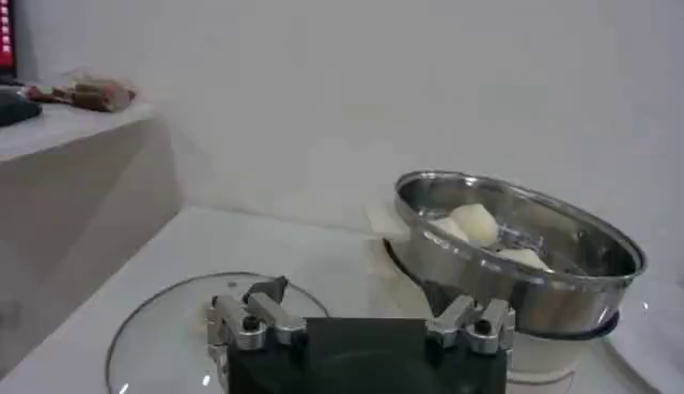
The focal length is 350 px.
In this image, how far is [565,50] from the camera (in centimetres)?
61.9

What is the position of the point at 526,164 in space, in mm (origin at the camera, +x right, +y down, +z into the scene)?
(375, -67, 706)

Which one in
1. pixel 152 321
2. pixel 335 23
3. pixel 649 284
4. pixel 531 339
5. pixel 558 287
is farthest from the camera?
pixel 649 284

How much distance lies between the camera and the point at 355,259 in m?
0.69

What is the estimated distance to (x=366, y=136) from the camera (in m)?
0.71

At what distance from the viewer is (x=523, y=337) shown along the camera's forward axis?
0.35 m

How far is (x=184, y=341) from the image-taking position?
455 mm

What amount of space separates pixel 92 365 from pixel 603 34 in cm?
90.3

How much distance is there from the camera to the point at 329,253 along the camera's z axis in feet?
2.31

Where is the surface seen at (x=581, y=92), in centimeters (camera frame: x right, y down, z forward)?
(44.6, -19.3, 64.4)

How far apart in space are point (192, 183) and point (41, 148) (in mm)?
335

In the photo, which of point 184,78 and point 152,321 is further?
point 184,78

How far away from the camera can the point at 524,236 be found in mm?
544

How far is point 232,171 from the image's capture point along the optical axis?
765 mm

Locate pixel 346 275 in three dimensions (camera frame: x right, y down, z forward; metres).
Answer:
(0.013, 0.142, 0.642)

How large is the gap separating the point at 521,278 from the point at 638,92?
0.56 m

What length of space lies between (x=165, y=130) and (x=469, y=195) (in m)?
0.62

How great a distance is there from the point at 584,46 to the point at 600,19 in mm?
44

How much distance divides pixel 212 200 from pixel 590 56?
2.611 feet

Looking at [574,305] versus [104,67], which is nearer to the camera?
[574,305]

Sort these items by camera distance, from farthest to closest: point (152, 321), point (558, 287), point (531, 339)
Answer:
point (152, 321) → point (531, 339) → point (558, 287)

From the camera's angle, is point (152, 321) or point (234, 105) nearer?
point (152, 321)

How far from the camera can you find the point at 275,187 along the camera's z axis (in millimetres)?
772
